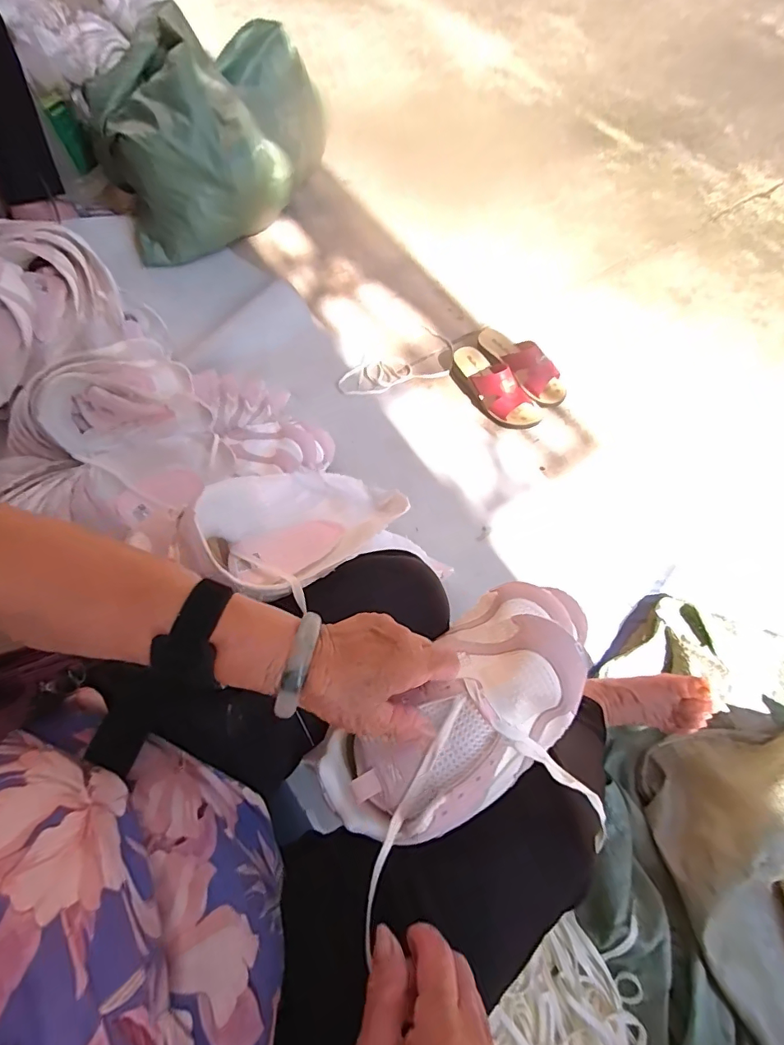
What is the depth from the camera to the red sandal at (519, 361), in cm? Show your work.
Opposite edges: (484, 327), (561, 403)
Real size across the view ≈ 22.6 cm
Apparent size = √((561 − 484)² + (403 − 327)²) = 108 px
Focal length ≈ 480 px
Distance = focal length × real size / apparent size = 480 × 22.6 / 108 = 100.4 cm
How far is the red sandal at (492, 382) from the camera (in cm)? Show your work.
Opposite edges: (459, 347), (528, 428)
Real size across the view ≈ 21.6 cm
Apparent size = √((528 − 459)² + (428 − 347)²) = 106 px
Distance = focal length × real size / apparent size = 480 × 21.6 / 106 = 97.8 cm
